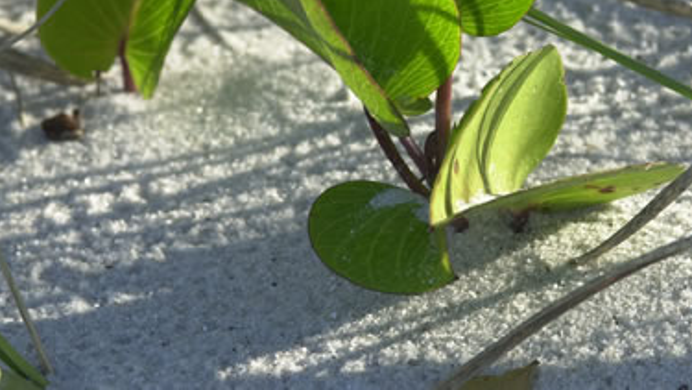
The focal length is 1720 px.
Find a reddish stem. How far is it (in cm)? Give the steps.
Position in the image: (395, 158)
Edge pixels: (364, 109), (425, 196)
Span in the image = sqrt((425 - 364)^2 + (196 - 109)^2) = 106 px
Actual span ≈ 2.2 cm
Distance = focal length * actual span / span in the image = 1720 * 2.2 / 106 = 35.7 cm
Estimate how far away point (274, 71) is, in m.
0.440
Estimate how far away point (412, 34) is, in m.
0.343
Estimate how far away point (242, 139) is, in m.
0.411
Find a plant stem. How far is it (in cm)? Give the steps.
Position in the image: (441, 121)
Edge pixels: (432, 178), (451, 74)
Span in the image = sqrt((451 - 432)^2 + (178 - 74)^2) = 106 px
Actual span ≈ 2.2 cm
Distance = focal length * actual span / span in the image = 1720 * 2.2 / 106 = 35.7 cm
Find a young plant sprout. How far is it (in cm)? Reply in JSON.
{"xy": [419, 45], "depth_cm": 34.4}
